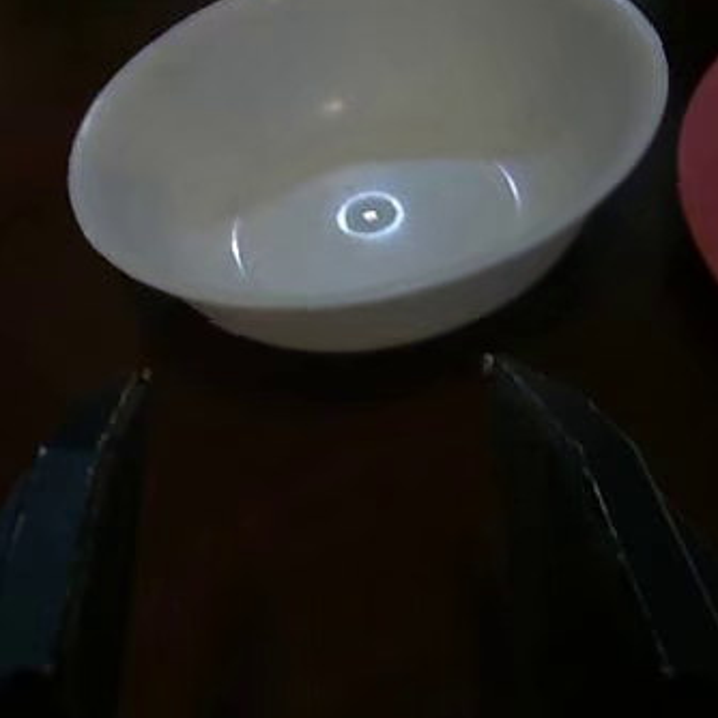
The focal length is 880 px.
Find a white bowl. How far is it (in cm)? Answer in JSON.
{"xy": [370, 145], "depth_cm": 27.9}
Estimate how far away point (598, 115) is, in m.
0.226
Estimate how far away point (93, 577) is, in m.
0.077
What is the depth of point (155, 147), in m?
0.259
